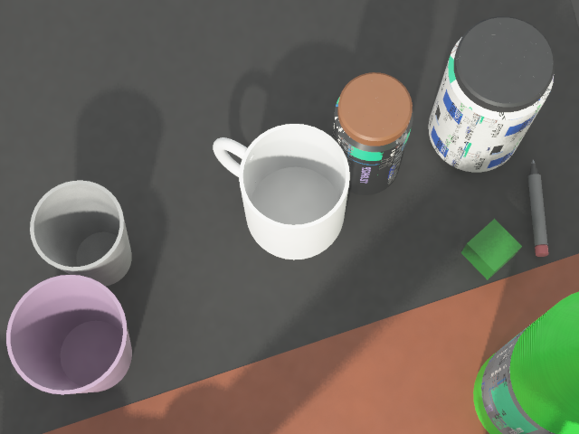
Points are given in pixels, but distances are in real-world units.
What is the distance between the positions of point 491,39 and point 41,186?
16.37 inches

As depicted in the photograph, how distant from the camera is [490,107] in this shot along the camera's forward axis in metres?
0.77

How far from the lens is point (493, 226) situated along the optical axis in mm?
860

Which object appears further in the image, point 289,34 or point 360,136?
point 289,34

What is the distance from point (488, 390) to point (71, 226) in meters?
0.37

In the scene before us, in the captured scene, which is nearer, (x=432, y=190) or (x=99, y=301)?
(x=99, y=301)

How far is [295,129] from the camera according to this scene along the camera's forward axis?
0.82 m

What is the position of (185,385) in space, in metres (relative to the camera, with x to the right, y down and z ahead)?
(-0.089, 0.143, 0.859)

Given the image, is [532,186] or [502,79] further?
[532,186]

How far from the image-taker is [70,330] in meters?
0.87

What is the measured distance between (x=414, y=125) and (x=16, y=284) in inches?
15.06

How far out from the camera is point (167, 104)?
93.0cm

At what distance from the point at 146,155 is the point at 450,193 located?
27.7cm

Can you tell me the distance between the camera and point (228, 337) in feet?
2.85

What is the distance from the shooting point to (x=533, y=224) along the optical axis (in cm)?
88.8

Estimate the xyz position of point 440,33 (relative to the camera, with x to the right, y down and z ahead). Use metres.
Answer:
(0.141, -0.173, 0.947)

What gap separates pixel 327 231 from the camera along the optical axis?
0.83 m

